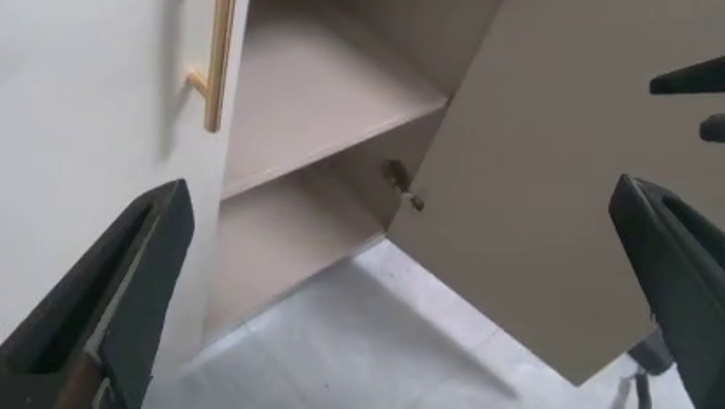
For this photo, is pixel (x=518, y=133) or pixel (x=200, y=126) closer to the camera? Pixel (x=200, y=126)
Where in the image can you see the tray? Not in frame
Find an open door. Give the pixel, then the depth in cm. (x=626, y=110), 62 cm
